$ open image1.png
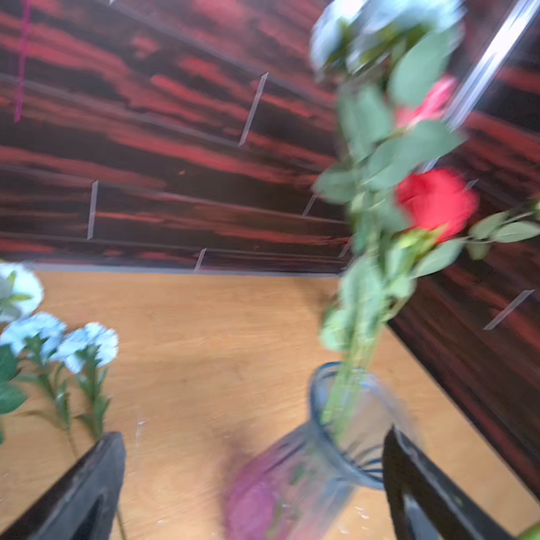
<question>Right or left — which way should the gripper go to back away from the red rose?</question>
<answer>left</answer>
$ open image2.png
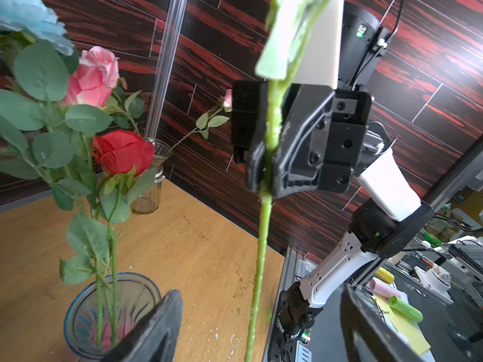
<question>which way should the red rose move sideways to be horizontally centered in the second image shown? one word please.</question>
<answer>right</answer>
